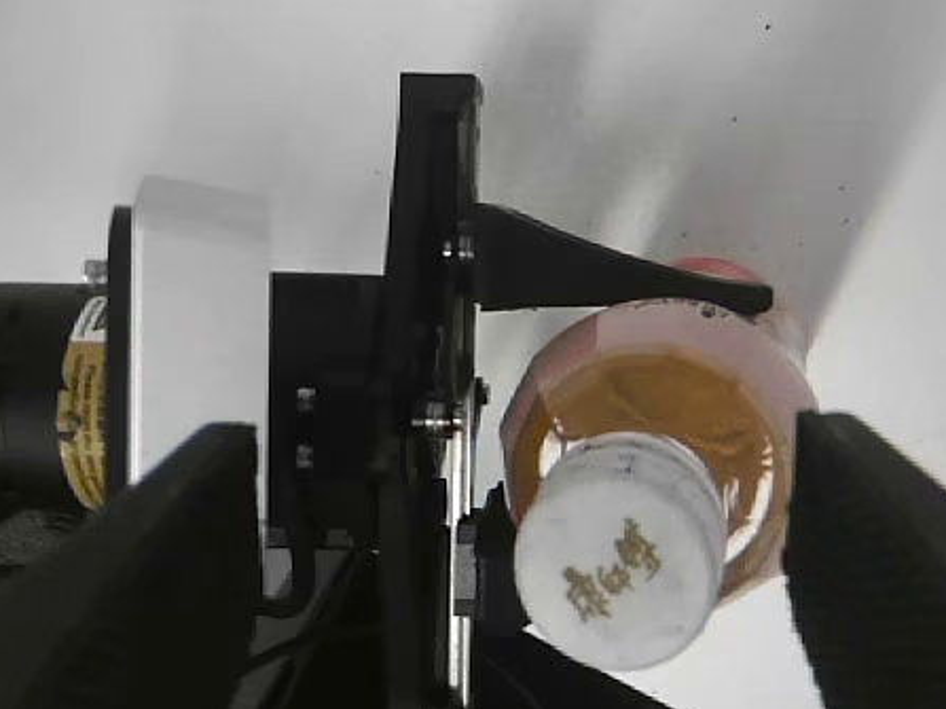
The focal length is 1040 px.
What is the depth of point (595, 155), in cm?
35.8
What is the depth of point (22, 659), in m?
0.07
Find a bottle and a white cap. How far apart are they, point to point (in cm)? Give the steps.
Bottle: pixel (671, 528), depth ≈ 13.6 cm
White cap: pixel (621, 547), depth ≈ 13.6 cm
Offset across the image ≈ 0.7 cm
Depth offset = 13.6 - 13.6 = 0.0 cm
Straight-line distance = sqrt(offset across the image^2 + depth offset^2) = sqrt(0.7^2 + 0.0^2) = 0.7 cm
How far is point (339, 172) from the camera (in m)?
0.38
